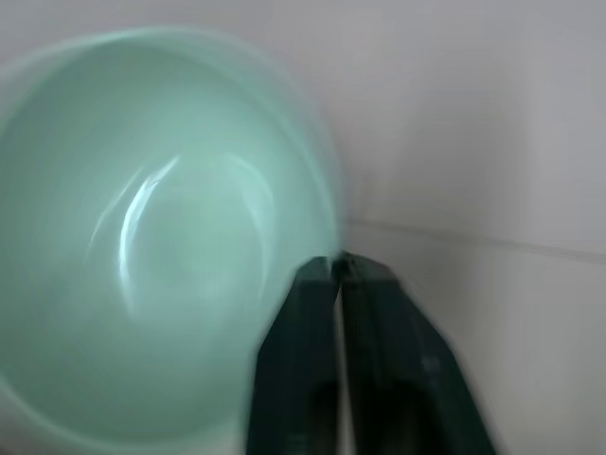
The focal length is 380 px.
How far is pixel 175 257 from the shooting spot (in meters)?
0.141

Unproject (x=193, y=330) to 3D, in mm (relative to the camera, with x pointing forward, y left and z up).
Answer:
(135, 38, -37)

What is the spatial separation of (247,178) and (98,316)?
0.247ft

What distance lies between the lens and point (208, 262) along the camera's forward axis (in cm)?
13.9

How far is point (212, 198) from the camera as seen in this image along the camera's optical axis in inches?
5.54

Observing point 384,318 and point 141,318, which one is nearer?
point 384,318

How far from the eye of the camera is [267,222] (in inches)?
5.40

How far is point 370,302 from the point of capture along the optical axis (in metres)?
0.071

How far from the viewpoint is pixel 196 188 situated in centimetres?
14.2

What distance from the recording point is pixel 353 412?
70 mm

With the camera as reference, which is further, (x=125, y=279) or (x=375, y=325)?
(x=125, y=279)

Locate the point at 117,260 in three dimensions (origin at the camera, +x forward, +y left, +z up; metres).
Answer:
(0.144, 0.070, -0.013)

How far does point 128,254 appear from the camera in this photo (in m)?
0.145

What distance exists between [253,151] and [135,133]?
0.044m

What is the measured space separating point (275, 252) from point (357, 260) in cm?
5.1

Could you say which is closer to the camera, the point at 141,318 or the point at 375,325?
the point at 375,325

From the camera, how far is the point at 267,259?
13.5 centimetres

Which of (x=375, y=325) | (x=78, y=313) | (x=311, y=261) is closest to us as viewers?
(x=375, y=325)

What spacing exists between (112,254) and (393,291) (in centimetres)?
11.5

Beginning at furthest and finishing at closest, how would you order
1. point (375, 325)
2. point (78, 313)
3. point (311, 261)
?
1. point (78, 313)
2. point (311, 261)
3. point (375, 325)

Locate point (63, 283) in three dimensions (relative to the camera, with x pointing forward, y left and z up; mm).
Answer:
(137, 87, -21)

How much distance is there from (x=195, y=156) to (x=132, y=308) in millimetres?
62

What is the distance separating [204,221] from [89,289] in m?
0.050
